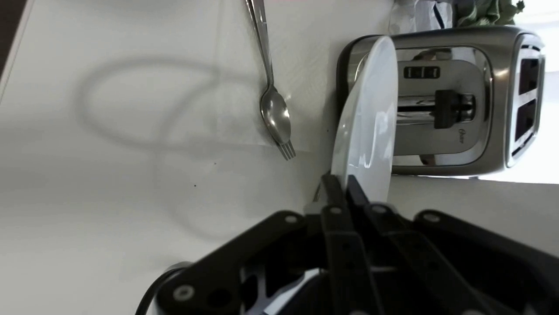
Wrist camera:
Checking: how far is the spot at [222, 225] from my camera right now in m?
0.29 meters
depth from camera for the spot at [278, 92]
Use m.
0.33 meters
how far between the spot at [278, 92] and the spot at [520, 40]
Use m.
0.23 meters
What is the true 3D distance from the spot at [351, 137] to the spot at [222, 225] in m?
0.17 meters
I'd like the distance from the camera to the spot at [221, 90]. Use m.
0.28 meters
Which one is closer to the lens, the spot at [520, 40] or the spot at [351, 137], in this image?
the spot at [351, 137]
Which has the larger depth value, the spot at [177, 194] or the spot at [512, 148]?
the spot at [512, 148]
